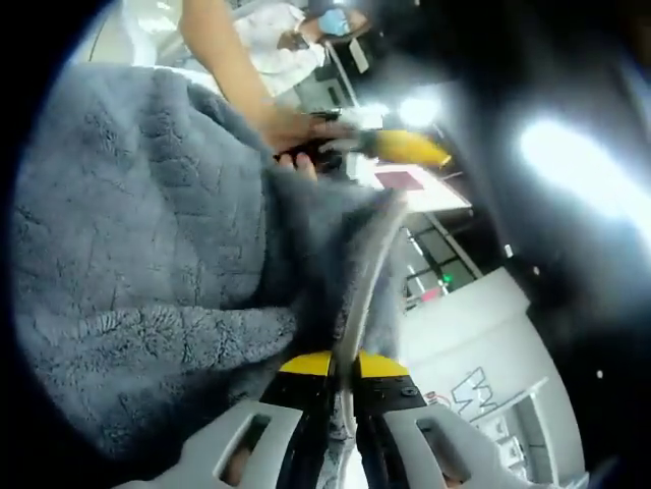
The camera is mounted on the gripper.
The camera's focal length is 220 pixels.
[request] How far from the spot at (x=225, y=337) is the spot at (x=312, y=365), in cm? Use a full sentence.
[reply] As the crow flies, the spot at (x=312, y=365) to the spot at (x=225, y=337) is 4.3 cm.
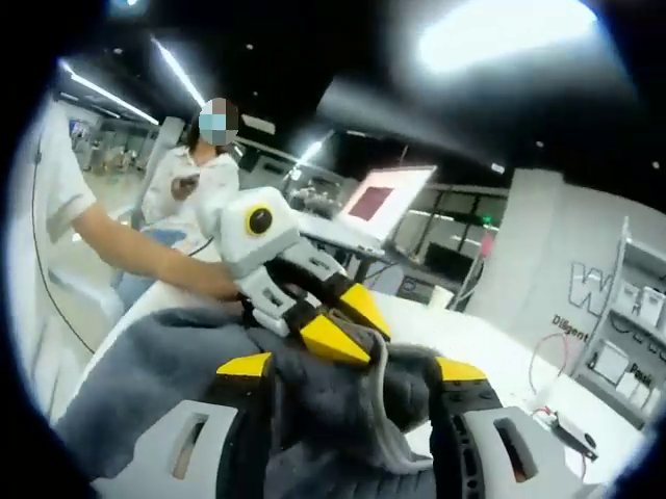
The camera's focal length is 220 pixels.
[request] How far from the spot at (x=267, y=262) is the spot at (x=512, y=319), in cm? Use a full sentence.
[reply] As the crow flies, the spot at (x=512, y=319) to the spot at (x=267, y=262) is 261.6 cm.
